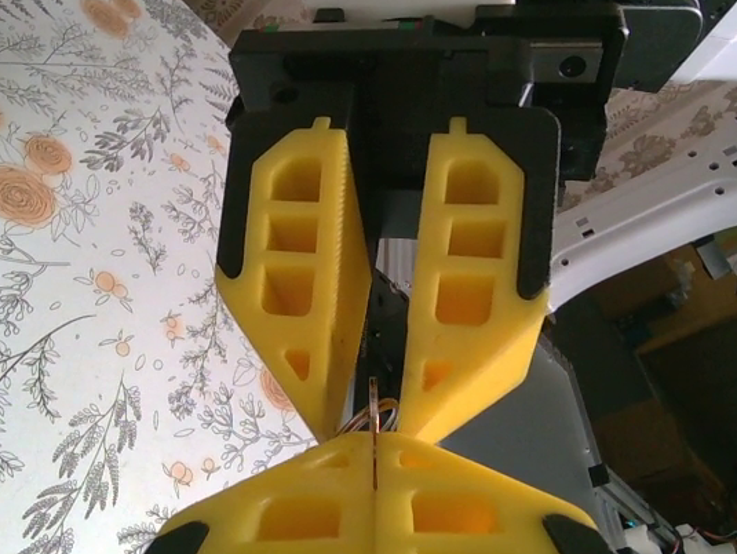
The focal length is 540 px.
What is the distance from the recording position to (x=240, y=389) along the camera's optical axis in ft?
1.158

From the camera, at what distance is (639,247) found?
0.387m

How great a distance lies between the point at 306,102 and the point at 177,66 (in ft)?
1.369

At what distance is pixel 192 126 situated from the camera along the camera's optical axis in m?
0.451

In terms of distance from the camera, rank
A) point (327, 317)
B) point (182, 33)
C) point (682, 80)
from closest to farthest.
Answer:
point (327, 317)
point (682, 80)
point (182, 33)

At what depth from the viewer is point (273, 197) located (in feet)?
0.373

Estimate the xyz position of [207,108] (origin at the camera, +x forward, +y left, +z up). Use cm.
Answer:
(48.1, 14.7, 15.4)

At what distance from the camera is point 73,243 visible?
30.6 centimetres

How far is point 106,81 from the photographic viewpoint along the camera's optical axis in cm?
39.4

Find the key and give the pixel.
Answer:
(372,412)

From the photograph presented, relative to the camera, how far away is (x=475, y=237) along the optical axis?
0.107 meters

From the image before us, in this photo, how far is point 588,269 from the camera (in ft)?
1.307

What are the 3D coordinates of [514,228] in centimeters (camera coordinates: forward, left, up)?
(10.3, -2.8, 0.9)

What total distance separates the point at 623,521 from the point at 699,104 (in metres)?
0.616

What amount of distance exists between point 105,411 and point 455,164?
243mm

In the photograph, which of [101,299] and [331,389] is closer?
[331,389]

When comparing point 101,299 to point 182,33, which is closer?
point 101,299

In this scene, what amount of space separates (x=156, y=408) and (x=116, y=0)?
14.29 inches
